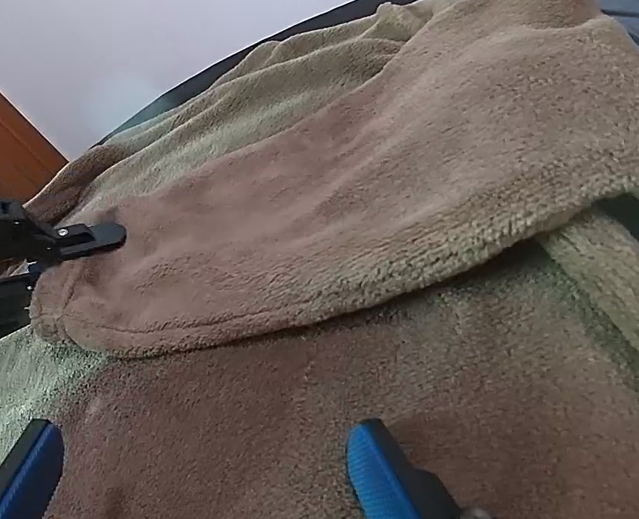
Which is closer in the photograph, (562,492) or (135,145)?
(562,492)

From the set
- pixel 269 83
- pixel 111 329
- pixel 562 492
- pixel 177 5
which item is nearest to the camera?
pixel 562 492

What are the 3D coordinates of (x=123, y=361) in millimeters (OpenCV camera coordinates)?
(-90, 48, 200)

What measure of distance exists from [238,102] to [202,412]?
24.1cm

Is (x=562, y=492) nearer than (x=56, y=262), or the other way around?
(x=562, y=492)

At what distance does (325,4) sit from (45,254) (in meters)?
1.51

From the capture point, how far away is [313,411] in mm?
141

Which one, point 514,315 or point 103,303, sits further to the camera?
point 103,303

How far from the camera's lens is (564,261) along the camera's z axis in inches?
5.06

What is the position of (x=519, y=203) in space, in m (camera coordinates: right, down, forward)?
(0.061, -0.018, 0.131)

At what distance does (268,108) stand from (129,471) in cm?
24.1

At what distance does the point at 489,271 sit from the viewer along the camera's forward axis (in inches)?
5.75

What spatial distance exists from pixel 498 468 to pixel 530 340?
0.123ft

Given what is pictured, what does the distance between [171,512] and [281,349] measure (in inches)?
2.77

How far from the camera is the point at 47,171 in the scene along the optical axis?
179.2 cm

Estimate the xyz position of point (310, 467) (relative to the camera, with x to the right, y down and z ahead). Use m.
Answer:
(-0.001, 0.061, 0.128)

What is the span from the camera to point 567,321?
0.12 m

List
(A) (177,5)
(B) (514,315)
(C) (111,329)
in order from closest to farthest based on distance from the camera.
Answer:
1. (B) (514,315)
2. (C) (111,329)
3. (A) (177,5)

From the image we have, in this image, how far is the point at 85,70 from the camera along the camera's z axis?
1.58m

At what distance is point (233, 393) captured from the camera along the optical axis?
0.16 metres

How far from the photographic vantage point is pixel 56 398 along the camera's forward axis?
0.20 meters

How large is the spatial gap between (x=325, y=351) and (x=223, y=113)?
23.5 cm

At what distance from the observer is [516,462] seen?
0.10 m
